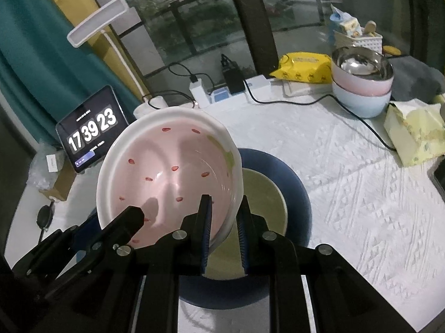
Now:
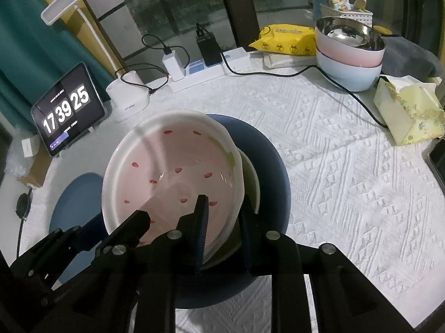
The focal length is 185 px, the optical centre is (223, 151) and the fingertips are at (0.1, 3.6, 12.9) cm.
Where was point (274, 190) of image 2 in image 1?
[296, 211]
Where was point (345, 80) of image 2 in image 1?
[357, 108]
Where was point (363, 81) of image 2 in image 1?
[374, 109]
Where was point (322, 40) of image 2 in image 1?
[337, 72]
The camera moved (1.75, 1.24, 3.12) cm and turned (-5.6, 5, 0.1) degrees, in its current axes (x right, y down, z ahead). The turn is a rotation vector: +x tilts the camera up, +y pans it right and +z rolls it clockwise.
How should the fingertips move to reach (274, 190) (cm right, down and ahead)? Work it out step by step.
Same point in image 1: (296, 211)
Lens distortion: too large to triangulate
Depth ~ 11.7 cm
Right of the camera ~ 3.4 cm
Down from the camera ~ 2.6 cm
From the fingertips = (right, down, depth) - fingertips = (3.4, 2.6, 11.7) - (0.1, 3.6, 12.9) = (3.3, -1.0, -1.2) cm
Between the fingers? maybe
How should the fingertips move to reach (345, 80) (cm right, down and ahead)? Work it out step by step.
Same point in image 1: (357, 108)
Lens distortion: too large to triangulate
Depth ~ 21.3 cm
Right of the camera ~ 17.9 cm
Down from the camera ~ -10.5 cm
From the fingertips = (right, down, depth) - fingertips = (17.9, -10.5, 21.3) - (0.1, 3.6, 12.9) = (17.8, -14.1, 8.4) cm
Between the fingers? no
